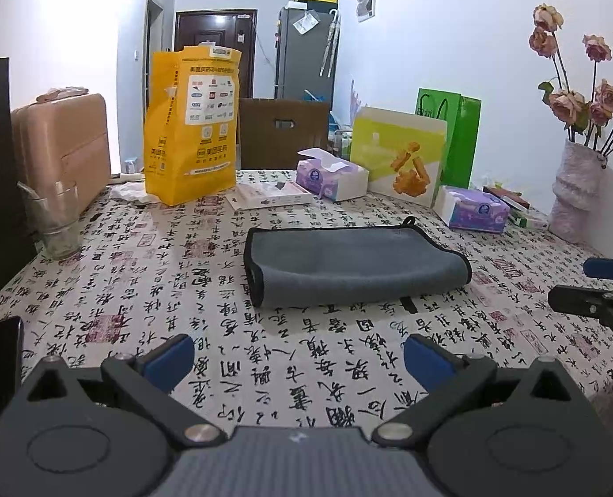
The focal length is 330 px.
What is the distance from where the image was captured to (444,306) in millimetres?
390

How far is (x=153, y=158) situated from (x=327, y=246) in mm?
402

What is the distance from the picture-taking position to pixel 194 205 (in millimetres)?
622

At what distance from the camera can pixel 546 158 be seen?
80.3 cm

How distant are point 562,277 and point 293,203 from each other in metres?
0.548

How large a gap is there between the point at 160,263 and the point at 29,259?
0.242 m

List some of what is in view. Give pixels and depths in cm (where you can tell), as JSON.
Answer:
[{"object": "yellow bag", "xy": [191, 125], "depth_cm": 55.1}, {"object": "grey towel", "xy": [355, 267], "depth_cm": 43.6}, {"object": "calligraphy-print tablecloth", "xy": [213, 315], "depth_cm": 34.6}, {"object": "glass", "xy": [57, 222]}]

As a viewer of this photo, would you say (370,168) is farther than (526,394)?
Yes

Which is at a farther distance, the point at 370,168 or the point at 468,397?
the point at 370,168

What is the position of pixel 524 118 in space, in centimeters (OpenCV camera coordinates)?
(73.5, -44.1, 87.4)

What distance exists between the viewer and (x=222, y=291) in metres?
0.387

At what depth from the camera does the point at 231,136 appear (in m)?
0.652

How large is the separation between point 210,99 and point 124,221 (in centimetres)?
27.4

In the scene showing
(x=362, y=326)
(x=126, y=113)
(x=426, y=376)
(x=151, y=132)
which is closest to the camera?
(x=426, y=376)

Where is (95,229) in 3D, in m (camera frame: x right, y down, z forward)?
(-0.380, -0.037, 0.508)

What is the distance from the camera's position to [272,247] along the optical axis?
464 mm

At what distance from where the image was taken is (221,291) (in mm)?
387

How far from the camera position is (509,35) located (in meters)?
0.837
